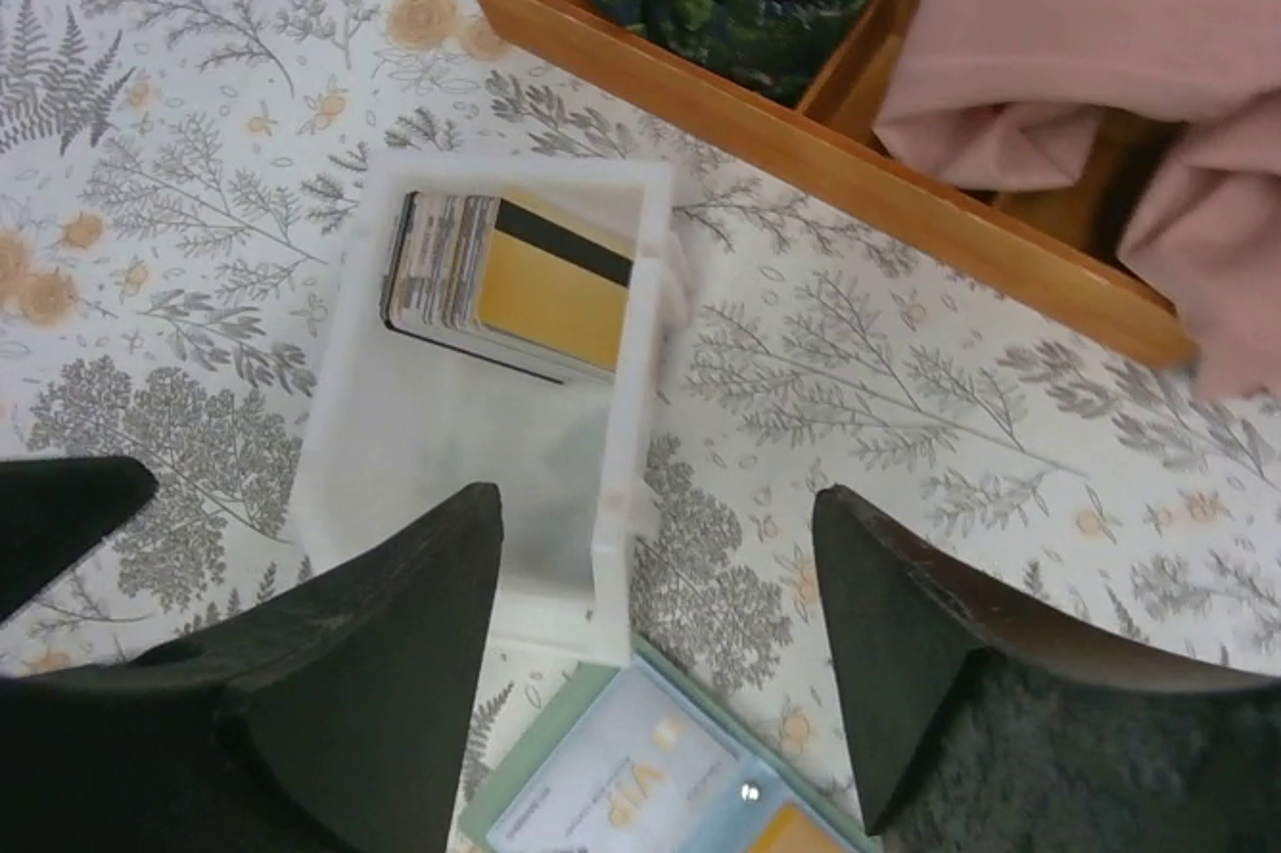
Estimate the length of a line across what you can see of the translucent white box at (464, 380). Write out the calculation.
True size ~ 12.2 cm
Edges: (325, 353), (650, 417)
Size in pixels = sqrt((650 - 325)**2 + (417 - 353)**2) = 331 px
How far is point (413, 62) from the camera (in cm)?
42.0
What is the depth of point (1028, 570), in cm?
32.2
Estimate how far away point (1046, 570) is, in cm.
32.1
